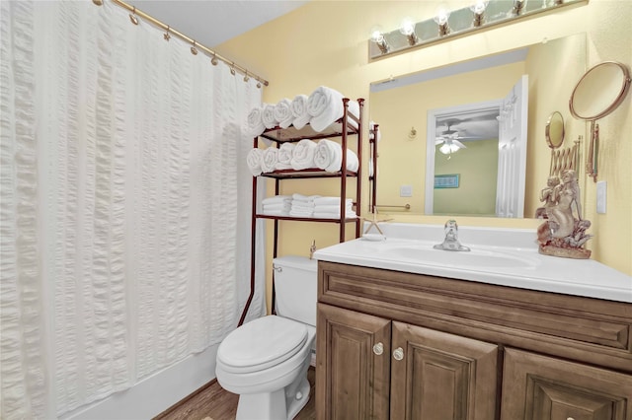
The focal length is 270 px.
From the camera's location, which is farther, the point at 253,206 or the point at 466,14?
the point at 253,206

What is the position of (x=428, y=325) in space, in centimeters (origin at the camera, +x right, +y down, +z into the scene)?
(35, 36, 82)

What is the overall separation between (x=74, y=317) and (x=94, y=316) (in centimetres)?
6

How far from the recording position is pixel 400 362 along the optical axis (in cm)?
85

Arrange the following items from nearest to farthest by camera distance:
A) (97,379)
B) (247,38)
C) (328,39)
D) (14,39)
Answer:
(14,39), (97,379), (328,39), (247,38)

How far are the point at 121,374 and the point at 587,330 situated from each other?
5.52 ft

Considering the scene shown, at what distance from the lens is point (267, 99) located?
6.35 ft

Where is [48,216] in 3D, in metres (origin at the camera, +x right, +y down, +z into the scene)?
(-0.99, 0.02, 0.99)

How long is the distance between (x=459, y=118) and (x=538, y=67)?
1.13 feet

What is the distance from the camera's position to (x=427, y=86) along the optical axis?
1368 millimetres

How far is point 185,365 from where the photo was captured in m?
1.46

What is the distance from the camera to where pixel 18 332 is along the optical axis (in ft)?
3.02

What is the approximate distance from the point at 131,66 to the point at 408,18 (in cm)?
135

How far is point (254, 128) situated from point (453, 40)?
3.68 feet

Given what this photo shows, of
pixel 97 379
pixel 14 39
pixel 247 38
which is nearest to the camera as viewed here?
pixel 14 39

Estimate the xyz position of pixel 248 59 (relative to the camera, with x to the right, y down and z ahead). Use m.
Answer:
(-0.51, -1.14, 2.02)

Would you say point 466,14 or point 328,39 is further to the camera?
point 328,39

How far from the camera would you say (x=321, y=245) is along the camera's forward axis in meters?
1.70

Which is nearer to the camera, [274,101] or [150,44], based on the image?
[150,44]

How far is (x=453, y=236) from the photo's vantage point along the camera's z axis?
1146 millimetres

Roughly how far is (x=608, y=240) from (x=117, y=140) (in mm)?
1899

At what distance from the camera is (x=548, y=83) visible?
1.13 m

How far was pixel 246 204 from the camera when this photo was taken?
5.86 feet
